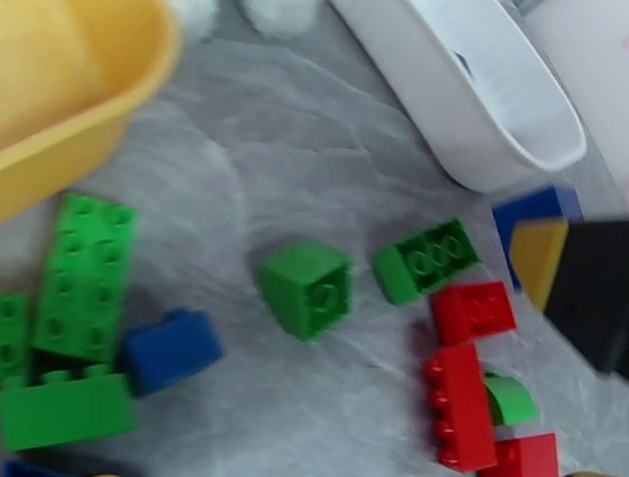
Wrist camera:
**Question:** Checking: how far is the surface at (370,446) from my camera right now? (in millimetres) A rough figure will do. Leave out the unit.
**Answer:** 216

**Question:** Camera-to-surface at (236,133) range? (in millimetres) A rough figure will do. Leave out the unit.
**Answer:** 252

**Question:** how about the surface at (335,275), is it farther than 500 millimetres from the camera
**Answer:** nope

